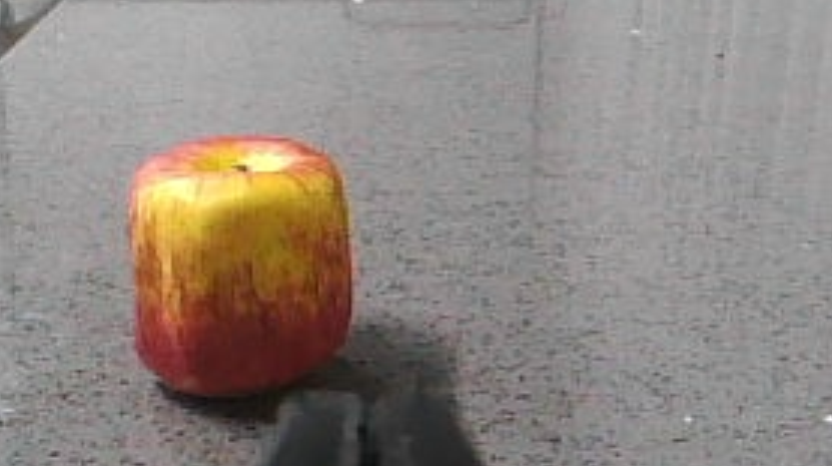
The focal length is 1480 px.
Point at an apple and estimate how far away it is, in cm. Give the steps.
Pixel: (238, 220)
Edge pixels: (240, 136), (240, 395)
Span in pixels = 395 - 136 = 259 px
Physical span ≈ 7.6 cm
Depth = focal length · physical span / span in pixels = 1480 · 7.6 / 259 = 43.4 cm
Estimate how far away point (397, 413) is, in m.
0.117
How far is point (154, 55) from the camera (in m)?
0.792
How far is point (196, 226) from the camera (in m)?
0.395
